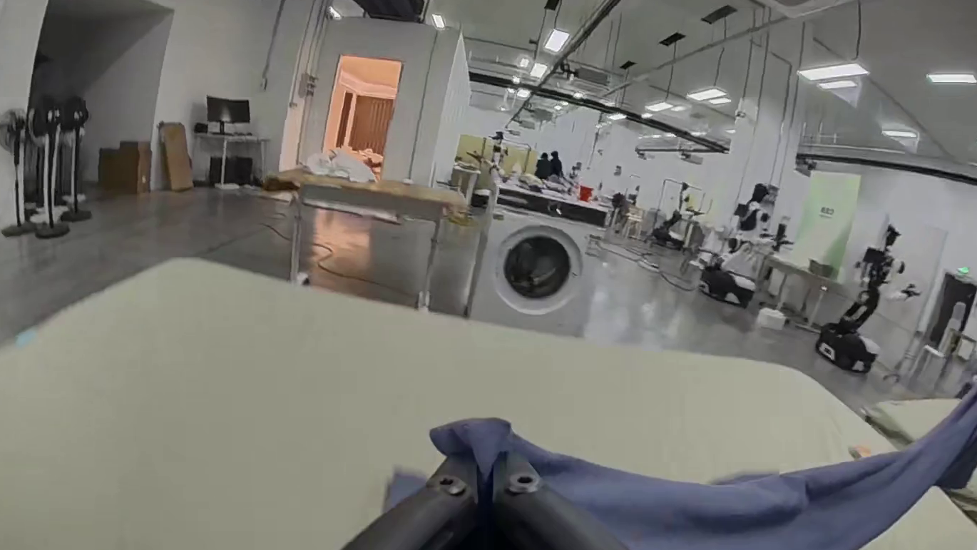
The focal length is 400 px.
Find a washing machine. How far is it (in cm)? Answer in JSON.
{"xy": [533, 281], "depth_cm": 221.9}
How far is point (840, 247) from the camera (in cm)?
384.1
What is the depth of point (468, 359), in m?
0.809
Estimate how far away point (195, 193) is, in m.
4.358
